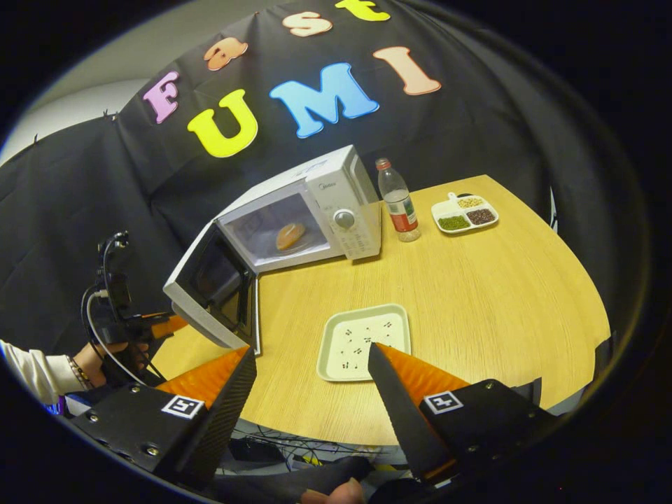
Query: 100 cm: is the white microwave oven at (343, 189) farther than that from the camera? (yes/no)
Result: no
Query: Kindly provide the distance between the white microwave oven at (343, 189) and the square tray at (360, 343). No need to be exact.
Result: The distance is about 31 cm.
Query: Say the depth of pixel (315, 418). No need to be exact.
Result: 24 cm from the camera.
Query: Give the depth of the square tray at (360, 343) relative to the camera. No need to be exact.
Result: The camera is 34 cm from the square tray at (360, 343).
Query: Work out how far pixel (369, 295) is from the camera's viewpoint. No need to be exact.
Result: It's 43 cm away.
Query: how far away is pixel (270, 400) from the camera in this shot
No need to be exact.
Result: Estimated at 29 cm.
